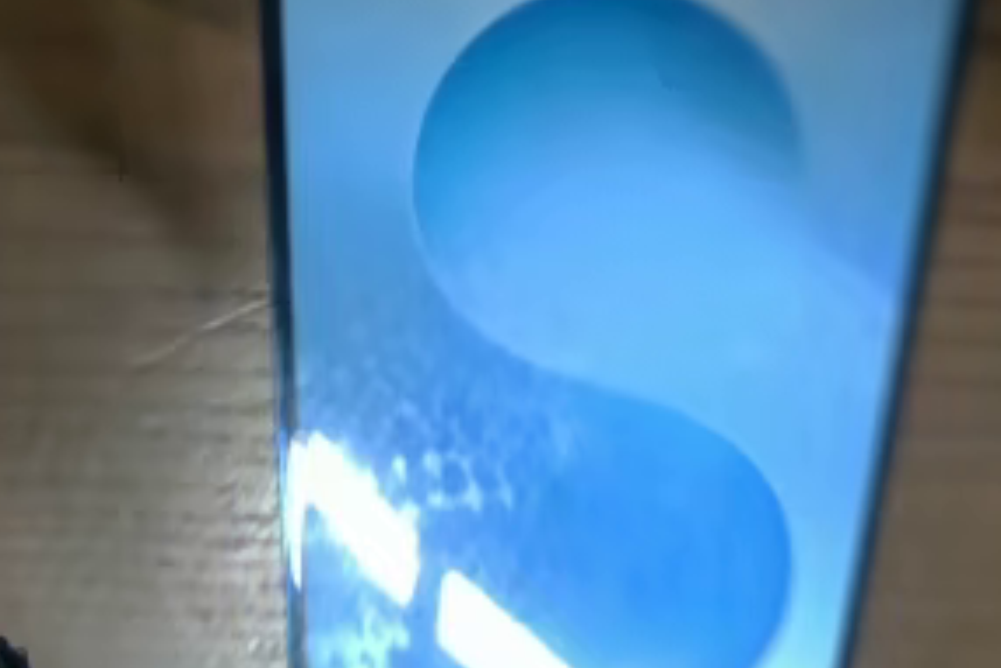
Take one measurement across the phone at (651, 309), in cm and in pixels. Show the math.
Real size: about 7.3 cm
Opposite edges: (278, 309), (911, 309)
Apparent size = 911 - 278 = 633 px
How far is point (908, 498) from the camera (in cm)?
15.5
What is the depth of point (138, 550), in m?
0.149
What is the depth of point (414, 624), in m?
0.146
